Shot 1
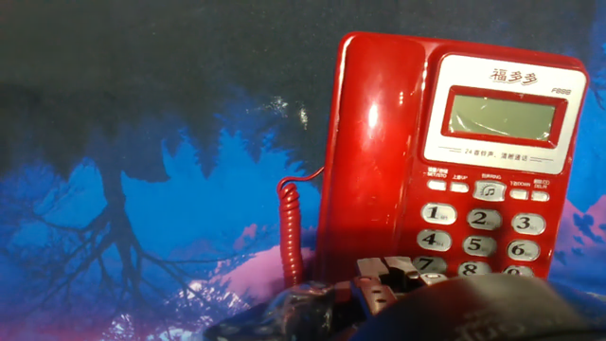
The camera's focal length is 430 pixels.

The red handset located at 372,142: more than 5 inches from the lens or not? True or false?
true
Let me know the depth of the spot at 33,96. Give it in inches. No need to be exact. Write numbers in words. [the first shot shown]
thirteen inches
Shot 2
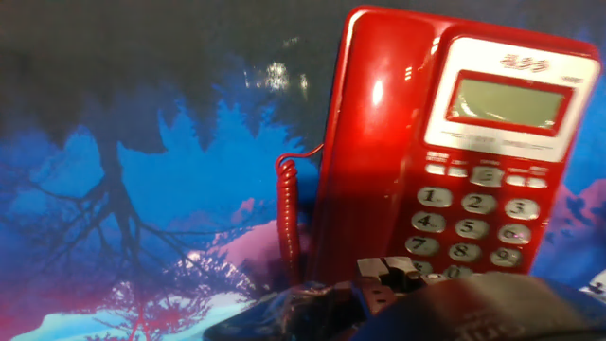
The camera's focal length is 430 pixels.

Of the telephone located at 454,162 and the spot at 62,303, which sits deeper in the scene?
the spot at 62,303
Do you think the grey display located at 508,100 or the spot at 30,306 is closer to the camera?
the grey display located at 508,100
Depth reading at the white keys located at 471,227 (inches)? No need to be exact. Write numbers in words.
twelve inches
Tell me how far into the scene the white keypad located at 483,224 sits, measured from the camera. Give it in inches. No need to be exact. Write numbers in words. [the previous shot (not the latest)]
eleven inches
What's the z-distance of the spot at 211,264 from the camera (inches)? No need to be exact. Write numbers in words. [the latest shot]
thirteen inches
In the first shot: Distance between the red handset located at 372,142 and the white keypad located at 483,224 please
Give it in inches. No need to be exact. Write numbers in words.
four inches
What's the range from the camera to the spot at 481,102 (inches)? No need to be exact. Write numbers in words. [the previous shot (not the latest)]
eleven inches
